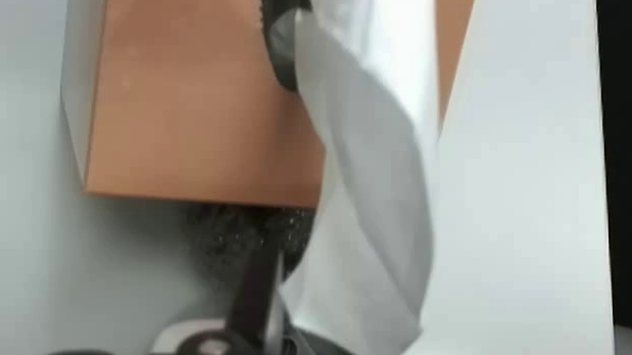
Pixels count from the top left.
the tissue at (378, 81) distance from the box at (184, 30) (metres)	0.09
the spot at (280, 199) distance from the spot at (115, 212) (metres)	0.14
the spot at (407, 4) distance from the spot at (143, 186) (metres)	0.11
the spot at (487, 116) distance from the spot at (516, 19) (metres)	0.06
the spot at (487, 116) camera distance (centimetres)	42
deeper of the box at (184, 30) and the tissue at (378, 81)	box
